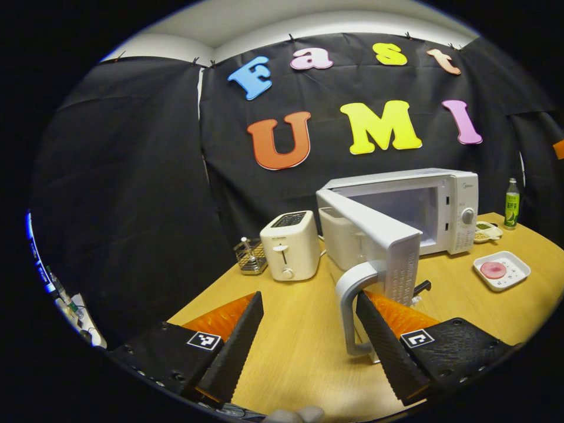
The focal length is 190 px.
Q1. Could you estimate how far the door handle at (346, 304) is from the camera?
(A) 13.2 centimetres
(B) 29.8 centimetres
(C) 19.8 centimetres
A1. (A)

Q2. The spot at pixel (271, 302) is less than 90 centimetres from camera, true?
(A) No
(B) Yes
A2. (B)

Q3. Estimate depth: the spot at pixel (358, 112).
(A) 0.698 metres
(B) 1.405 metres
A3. (A)

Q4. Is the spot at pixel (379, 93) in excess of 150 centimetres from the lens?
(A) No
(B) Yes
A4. (A)

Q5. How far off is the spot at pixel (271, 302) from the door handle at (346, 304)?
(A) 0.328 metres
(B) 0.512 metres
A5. (A)

